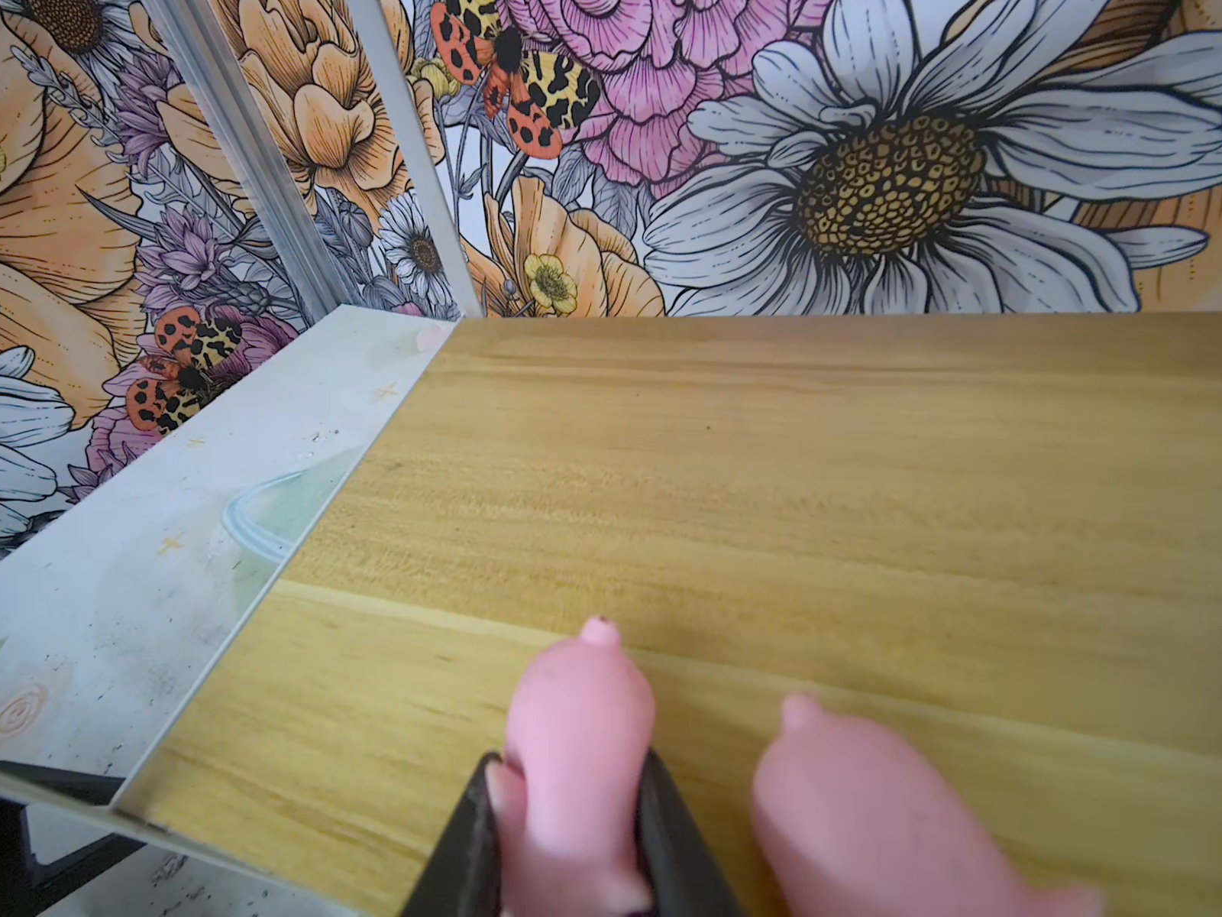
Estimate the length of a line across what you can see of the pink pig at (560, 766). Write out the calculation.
Physical size ≈ 2.4 cm
Edge pixels: (500, 765), (639, 769)
Apparent size = √((639 - 500)² + (769 - 765)²) = 139 px
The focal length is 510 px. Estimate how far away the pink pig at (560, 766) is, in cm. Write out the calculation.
Distance = focal length · physical size / apparent size = 510 · 2.4 / 139 = 8.8 cm
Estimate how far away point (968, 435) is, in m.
0.144
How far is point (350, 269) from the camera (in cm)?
66.8
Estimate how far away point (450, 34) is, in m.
0.411
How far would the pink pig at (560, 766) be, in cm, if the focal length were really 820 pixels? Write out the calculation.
Distance = focal length · physical size / apparent size = 820 · 2.4 / 139 = 14.2 cm
